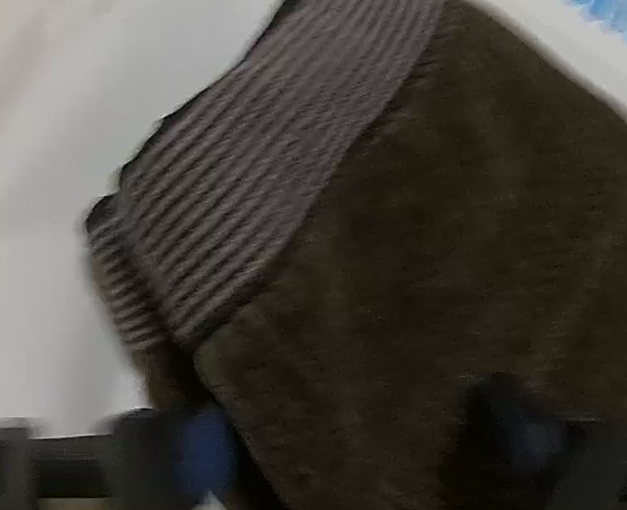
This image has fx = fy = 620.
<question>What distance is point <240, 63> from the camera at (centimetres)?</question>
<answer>14.6 centimetres</answer>
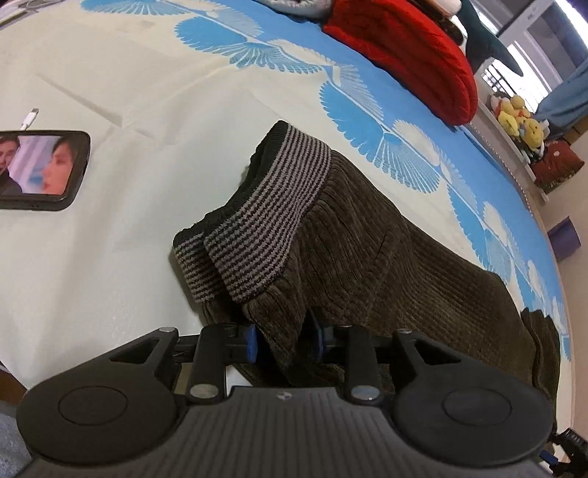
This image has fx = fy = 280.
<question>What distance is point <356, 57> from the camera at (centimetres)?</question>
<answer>62.6 centimetres</answer>
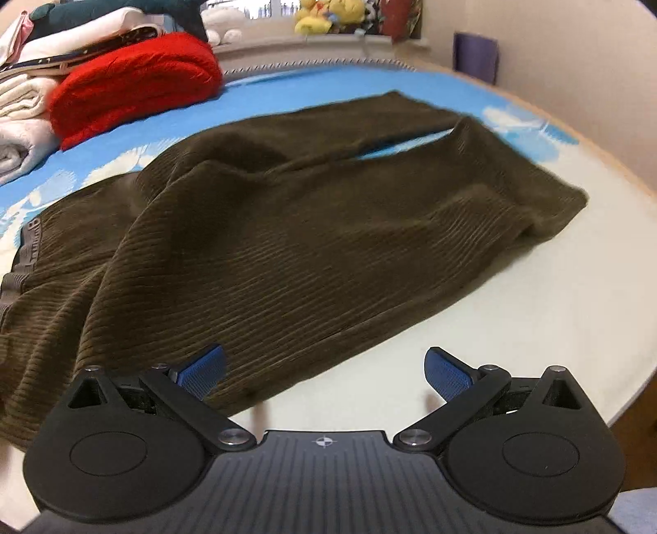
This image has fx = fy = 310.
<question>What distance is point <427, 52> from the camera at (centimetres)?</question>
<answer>117.0 centimetres</answer>
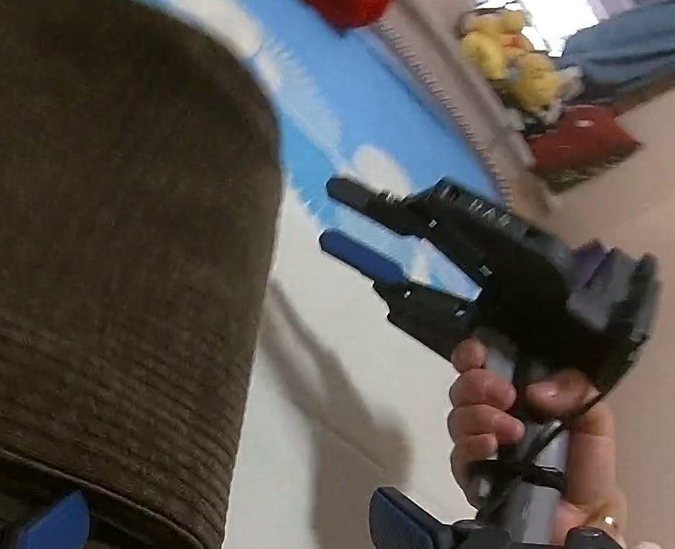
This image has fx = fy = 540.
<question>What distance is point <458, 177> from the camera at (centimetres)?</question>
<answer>111.4 centimetres</answer>
